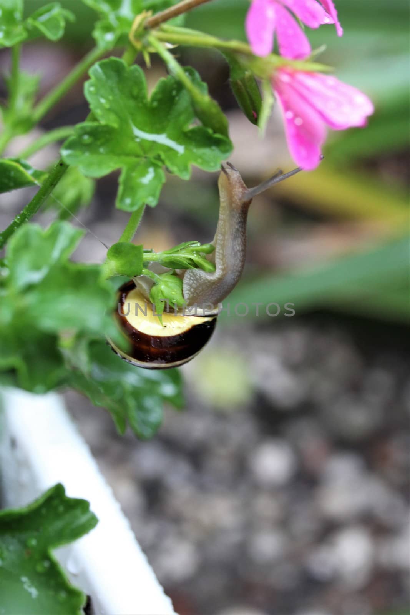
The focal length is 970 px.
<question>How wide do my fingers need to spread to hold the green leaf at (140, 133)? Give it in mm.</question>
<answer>In reality, the green leaf at (140, 133) is 30 mm wide.</answer>
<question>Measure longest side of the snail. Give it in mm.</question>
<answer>The longest visible dimension of the snail is 53 mm.</answer>
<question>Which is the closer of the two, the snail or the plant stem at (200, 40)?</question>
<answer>Weighing the snail against the plant stem at (200, 40) for camera distance, the nearer is the plant stem.</answer>
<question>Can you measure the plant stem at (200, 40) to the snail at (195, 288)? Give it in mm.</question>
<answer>The snail at (195, 288) lies at a distance from the plant stem at (200, 40) of about 56 mm.</answer>
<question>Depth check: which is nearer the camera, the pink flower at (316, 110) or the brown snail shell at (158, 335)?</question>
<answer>When the pink flower at (316, 110) and the brown snail shell at (158, 335) are compared by distance to the camera, the closer is the pink flower.</answer>
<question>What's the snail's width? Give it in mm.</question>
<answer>To grasp the snail, the gripper must open about 17 mm.</answer>
